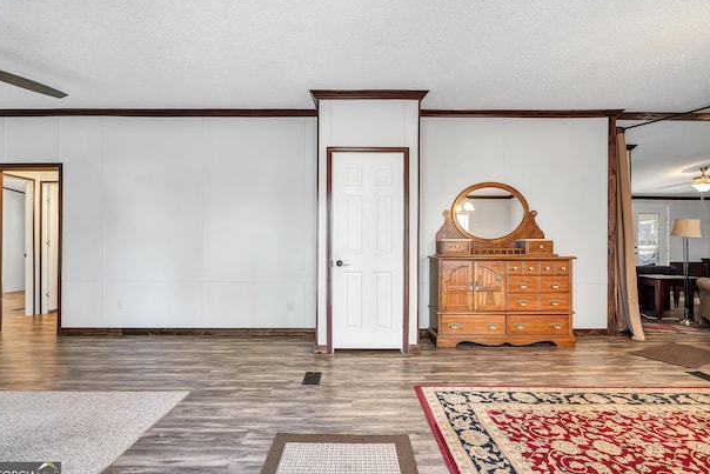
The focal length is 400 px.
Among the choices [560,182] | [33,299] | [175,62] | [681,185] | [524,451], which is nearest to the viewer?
[524,451]

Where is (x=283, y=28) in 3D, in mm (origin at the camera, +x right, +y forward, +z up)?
(-544, 3084, 1594)

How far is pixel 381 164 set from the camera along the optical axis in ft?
14.2

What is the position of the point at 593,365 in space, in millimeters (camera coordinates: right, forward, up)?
(2276, 3803, -1226)

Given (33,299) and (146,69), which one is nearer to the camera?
(146,69)

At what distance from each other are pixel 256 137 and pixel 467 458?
424 cm

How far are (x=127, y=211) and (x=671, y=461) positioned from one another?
563cm

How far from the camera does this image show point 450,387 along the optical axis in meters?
3.20

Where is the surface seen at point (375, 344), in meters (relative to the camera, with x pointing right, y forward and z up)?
(0.22, 4.28, -1.14)

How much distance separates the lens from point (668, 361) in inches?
154

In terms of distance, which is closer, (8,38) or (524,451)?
(524,451)

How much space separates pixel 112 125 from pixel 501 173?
4.94 m

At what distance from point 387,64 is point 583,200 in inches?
124

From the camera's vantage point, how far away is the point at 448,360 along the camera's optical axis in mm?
3970

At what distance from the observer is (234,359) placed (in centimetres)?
403

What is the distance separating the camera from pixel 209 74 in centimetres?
396

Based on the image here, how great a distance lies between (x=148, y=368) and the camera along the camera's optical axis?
12.3 feet

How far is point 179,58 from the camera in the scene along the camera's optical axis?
3.61 meters

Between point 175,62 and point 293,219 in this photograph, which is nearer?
point 175,62

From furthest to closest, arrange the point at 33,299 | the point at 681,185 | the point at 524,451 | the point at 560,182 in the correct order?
the point at 681,185 → the point at 33,299 → the point at 560,182 → the point at 524,451

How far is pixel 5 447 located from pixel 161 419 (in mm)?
784

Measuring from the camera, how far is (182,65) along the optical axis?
12.3 ft

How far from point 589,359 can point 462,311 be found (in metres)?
1.31
